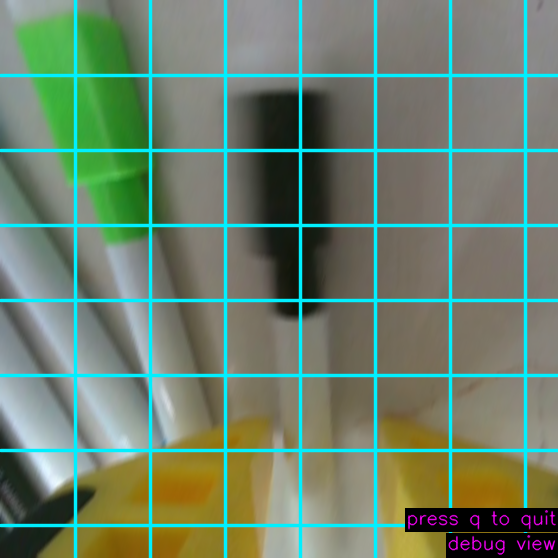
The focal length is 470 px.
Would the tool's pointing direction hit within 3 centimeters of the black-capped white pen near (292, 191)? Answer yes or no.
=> No
